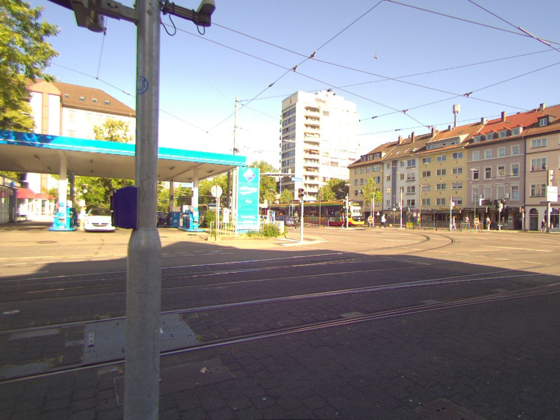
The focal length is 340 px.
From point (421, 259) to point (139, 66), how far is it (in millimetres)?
10265

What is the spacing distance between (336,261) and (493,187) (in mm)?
59379

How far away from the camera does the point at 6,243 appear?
14.1 m

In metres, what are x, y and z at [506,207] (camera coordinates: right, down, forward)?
(36.87, -0.39, 54.35)

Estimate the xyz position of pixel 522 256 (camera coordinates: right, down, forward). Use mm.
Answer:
(8519, 1561, 11749)

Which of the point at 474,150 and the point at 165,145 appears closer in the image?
the point at 165,145

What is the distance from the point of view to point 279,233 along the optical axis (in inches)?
803

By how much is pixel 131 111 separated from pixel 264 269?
22.2 feet

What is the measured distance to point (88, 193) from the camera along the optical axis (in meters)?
44.0

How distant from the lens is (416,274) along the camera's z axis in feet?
25.2

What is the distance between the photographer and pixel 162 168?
29.1 metres

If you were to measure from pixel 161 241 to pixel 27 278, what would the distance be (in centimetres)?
925

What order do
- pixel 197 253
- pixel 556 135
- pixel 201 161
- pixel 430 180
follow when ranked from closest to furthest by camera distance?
pixel 197 253 → pixel 201 161 → pixel 556 135 → pixel 430 180

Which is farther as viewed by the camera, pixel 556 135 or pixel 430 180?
pixel 430 180

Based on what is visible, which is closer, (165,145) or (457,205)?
(165,145)

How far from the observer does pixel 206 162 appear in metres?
25.1

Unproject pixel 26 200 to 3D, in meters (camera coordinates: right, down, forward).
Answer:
(-32.89, -1.19, 46.24)

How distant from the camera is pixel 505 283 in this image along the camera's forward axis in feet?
22.3

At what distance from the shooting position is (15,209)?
3880 cm

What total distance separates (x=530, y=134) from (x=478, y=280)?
2310 inches

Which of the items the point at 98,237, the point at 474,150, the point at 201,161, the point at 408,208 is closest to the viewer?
the point at 98,237

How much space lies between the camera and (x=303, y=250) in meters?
12.8

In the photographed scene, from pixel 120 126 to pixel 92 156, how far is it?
106 ft
